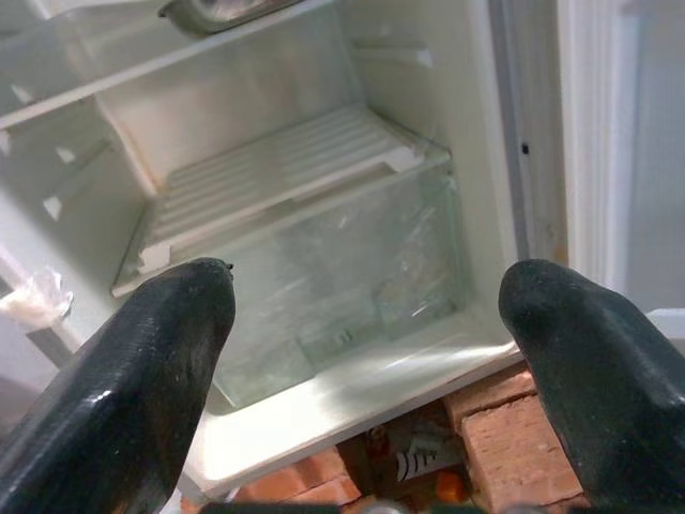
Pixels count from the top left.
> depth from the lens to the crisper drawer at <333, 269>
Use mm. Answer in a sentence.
The z-distance from the camera to the crisper drawer at <333, 269> is 505 mm.
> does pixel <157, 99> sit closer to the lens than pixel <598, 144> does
No
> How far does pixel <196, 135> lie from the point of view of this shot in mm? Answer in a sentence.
The distance from the camera to pixel <196, 135> is 643 mm.
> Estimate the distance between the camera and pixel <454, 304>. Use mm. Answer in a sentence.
Looking through the camera, pixel <454, 304> is about 579 mm away.
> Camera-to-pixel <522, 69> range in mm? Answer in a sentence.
The distance from the camera to pixel <522, 69> is 306 mm.
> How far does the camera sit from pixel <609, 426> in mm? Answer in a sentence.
Pixel <609, 426> sits 68 mm from the camera.
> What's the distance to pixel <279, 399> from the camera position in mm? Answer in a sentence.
The camera is separated from pixel <279, 399> by 560 mm.
